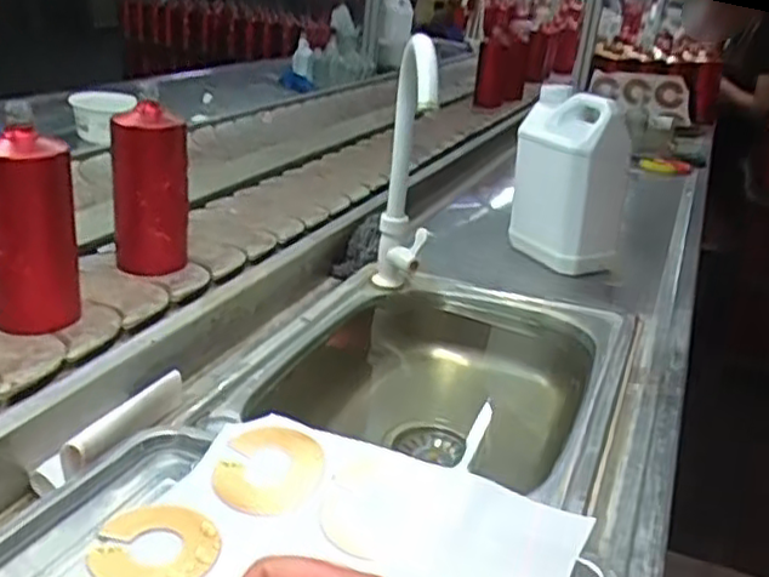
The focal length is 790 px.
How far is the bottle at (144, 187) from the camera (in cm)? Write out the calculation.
Edges: (147, 99), (154, 276)
Physical size ~ 20.5 cm
Size in pixels = sqrt((154 - 147)**2 + (276 - 99)**2) = 177 px
Depth = focal length * physical size / size in pixels = 790 * 20.5 / 177 = 91.5 cm
